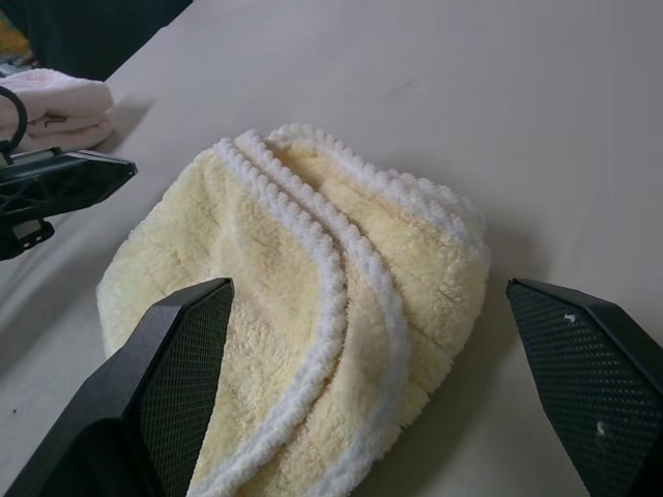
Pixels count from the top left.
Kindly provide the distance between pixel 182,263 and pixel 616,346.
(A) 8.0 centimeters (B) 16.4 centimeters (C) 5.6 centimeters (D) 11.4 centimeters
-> B
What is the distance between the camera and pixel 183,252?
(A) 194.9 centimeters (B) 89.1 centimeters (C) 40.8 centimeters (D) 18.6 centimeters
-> D
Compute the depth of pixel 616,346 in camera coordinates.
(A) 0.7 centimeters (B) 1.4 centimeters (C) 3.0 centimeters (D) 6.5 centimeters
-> D
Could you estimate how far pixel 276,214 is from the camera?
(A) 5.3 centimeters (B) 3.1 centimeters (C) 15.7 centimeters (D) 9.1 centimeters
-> C
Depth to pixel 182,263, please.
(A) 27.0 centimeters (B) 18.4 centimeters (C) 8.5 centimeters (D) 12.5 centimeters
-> B
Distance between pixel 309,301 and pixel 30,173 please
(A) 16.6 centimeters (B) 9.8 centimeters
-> A
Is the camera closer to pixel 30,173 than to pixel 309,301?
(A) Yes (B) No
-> B
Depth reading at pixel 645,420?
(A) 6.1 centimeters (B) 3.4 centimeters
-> A
